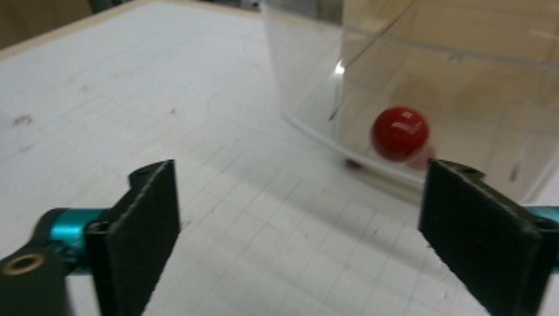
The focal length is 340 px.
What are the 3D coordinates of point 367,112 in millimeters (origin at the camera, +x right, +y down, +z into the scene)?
(54, -28, 212)

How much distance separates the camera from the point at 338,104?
0.740ft

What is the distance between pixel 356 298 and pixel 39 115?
1.145 ft

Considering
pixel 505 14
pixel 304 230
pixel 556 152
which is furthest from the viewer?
pixel 505 14

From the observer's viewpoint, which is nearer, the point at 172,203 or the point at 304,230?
the point at 172,203

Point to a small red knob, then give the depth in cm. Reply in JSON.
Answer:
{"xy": [400, 133], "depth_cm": 18.9}

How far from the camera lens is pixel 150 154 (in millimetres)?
283

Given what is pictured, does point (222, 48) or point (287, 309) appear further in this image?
point (222, 48)

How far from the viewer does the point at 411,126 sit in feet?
0.616

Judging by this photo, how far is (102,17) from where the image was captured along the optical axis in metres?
0.560

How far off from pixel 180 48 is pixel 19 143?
0.225m

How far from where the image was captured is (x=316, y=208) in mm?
234

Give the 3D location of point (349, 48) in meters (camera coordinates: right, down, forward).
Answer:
(0.040, -0.063, 0.198)

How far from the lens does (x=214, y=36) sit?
0.472 metres

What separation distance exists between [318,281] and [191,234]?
0.087 metres

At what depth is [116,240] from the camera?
65 millimetres

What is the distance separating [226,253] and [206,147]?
10.9 centimetres

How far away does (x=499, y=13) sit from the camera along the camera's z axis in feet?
0.964
